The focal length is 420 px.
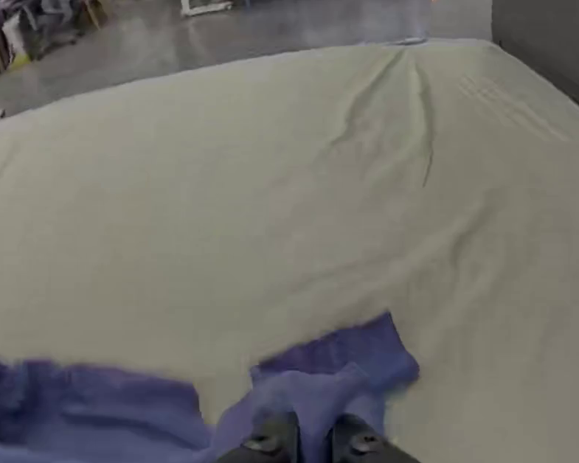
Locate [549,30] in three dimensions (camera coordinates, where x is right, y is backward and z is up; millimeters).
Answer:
(537, -698, 423)

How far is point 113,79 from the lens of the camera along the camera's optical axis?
2629mm

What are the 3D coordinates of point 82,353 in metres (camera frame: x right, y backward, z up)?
(-0.231, -0.420, -0.135)

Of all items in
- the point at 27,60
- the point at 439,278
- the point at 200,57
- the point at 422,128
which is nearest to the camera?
the point at 439,278

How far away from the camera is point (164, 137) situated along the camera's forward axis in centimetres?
75.9

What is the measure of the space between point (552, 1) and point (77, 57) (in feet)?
12.86

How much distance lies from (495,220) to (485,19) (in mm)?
3150

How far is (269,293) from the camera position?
0.45 metres

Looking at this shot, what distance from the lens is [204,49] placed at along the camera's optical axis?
9.188ft

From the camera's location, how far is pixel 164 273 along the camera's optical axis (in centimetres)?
49.4

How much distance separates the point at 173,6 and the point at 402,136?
4748mm

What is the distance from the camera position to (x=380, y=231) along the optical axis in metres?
0.50

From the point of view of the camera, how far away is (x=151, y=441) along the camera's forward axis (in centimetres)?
32.2

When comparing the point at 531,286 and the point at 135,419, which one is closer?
the point at 135,419

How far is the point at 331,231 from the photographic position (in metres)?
0.51

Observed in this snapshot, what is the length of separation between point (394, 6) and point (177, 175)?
3.38m

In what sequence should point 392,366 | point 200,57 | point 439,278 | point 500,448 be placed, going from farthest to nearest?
1. point 200,57
2. point 439,278
3. point 392,366
4. point 500,448

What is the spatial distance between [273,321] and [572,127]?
623 millimetres

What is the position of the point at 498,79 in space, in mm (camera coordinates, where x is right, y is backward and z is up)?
(439, -779, 323)

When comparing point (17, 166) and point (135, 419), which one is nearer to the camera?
point (135, 419)

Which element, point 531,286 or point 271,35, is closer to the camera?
point 531,286

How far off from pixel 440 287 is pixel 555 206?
225mm

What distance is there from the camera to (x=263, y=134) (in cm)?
70.7
